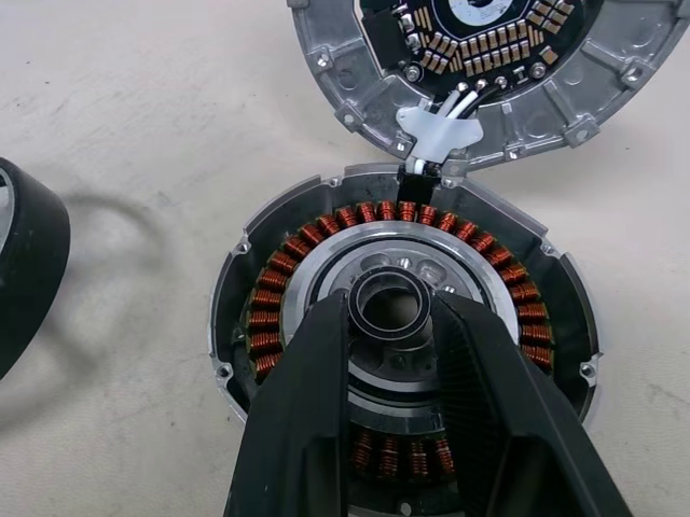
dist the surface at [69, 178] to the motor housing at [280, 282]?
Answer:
approximately 10.7 centimetres
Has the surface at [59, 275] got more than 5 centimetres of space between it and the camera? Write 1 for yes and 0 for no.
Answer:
1
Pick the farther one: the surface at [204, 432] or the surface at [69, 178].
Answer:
the surface at [69, 178]
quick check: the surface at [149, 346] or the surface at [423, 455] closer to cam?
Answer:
the surface at [423, 455]
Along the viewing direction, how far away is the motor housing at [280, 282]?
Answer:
approximately 11.1 centimetres
